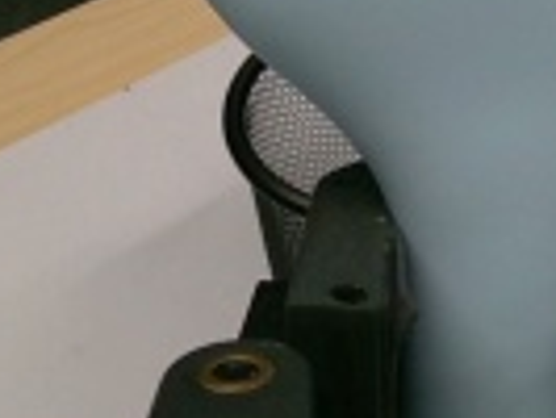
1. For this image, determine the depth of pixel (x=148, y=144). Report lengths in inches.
15.2 in
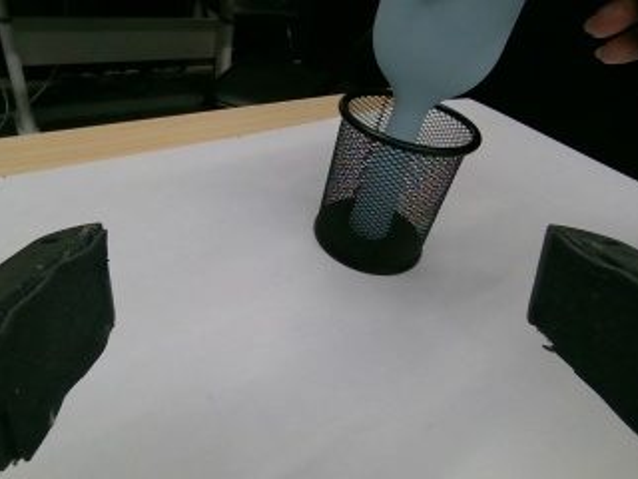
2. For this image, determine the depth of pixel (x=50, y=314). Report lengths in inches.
2.5 in
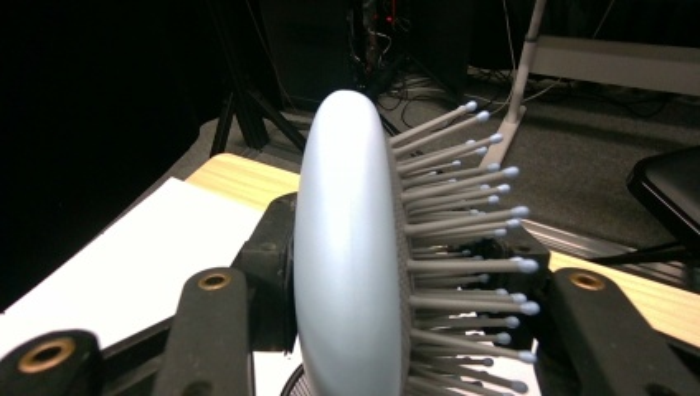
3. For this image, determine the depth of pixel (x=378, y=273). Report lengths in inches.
2.4 in
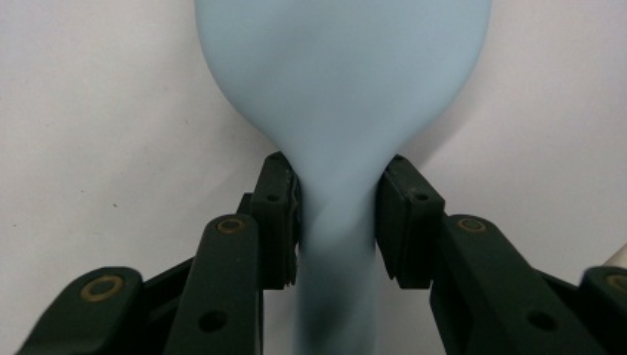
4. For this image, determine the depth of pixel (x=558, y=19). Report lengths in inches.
4.2 in
